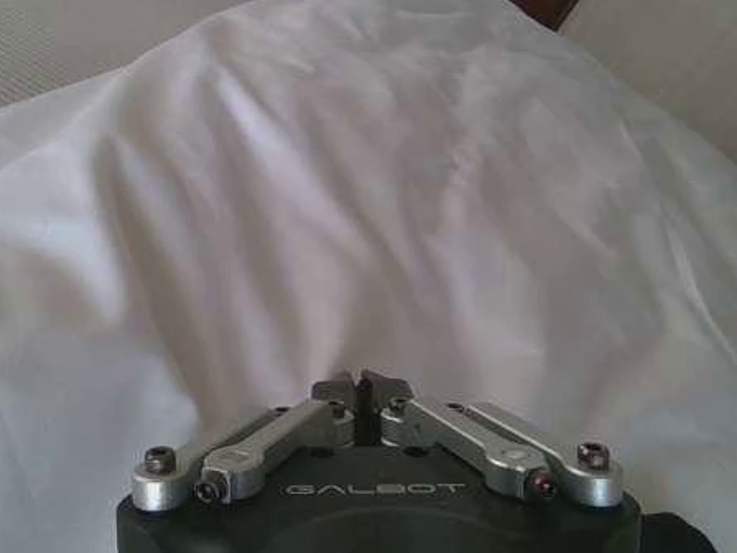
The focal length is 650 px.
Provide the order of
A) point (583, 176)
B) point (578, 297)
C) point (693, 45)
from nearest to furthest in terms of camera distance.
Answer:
1. point (578, 297)
2. point (583, 176)
3. point (693, 45)

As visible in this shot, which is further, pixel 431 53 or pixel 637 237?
pixel 431 53

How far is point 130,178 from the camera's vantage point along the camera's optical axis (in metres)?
0.242

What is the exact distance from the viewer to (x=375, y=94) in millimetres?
457

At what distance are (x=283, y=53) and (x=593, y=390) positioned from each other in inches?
12.72

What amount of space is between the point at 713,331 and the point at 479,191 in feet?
0.602

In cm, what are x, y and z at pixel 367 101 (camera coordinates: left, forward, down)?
(0.1, 43.6, -11.9)

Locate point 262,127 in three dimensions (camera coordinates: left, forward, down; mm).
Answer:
(56, 333, -78)

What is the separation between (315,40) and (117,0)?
0.417 metres

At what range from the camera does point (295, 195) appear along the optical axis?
0.301 meters

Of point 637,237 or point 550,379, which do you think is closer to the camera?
point 550,379

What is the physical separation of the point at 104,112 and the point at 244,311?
0.118 meters

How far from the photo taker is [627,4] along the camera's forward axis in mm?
2990

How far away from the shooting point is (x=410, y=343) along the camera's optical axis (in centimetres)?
27.0

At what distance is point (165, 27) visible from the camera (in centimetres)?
81.8

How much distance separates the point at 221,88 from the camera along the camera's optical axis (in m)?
0.354

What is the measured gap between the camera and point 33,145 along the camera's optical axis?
0.282 meters

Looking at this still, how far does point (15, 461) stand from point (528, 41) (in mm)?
1025

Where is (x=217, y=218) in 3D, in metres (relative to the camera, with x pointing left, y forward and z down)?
(0.062, 0.261, -0.024)

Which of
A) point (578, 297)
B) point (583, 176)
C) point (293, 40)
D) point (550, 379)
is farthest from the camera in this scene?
point (583, 176)

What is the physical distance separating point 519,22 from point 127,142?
101.5 centimetres

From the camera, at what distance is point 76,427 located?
16.1 cm
